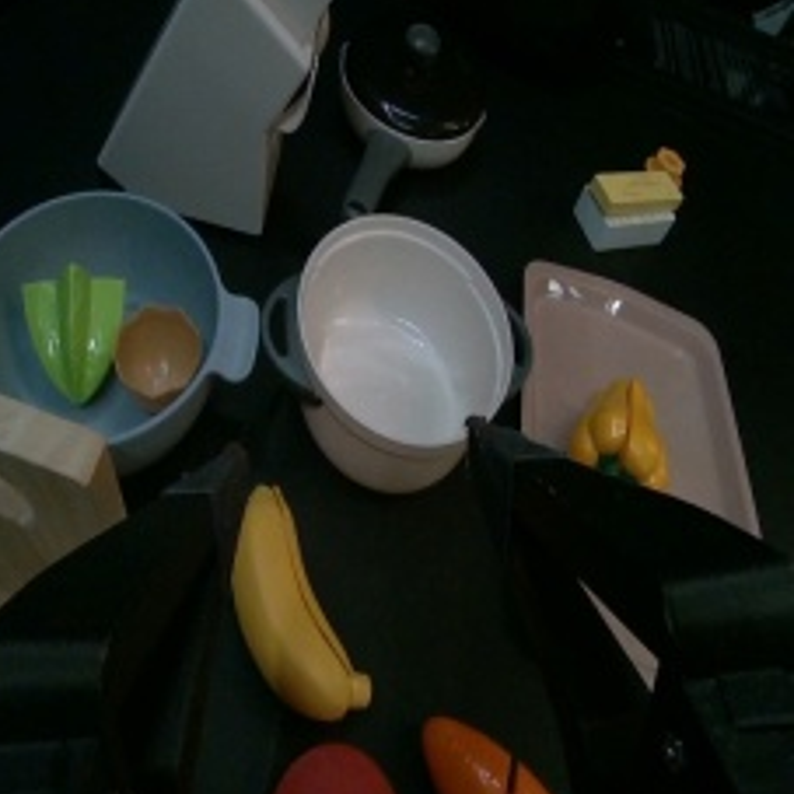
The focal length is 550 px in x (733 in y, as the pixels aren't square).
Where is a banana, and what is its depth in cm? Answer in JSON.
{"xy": [281, 624], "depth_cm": 21.8}
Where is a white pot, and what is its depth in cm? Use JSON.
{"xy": [397, 337], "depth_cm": 33.1}
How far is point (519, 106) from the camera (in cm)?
48.7
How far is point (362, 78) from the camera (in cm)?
40.0
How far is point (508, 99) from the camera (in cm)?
48.8
